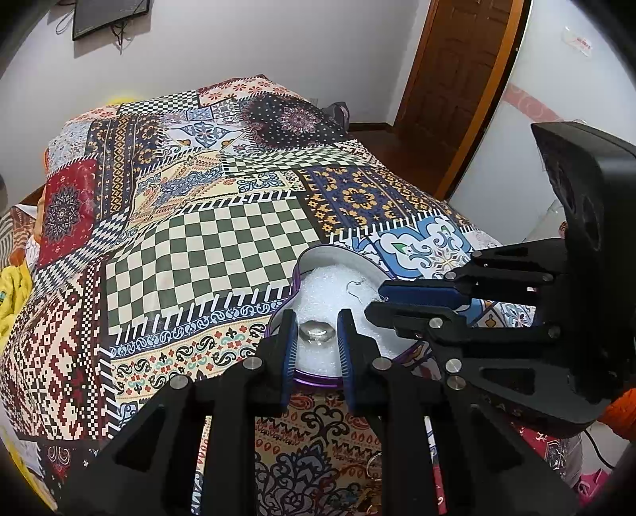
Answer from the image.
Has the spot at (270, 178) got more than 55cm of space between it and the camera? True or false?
False.

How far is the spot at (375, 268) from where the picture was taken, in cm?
Around 17.2cm.

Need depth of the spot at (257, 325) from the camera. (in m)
Around 0.158m.

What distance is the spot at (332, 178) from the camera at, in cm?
Around 29.5cm.

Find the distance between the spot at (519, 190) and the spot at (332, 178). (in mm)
Around 1034mm.

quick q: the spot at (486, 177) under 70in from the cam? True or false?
True.

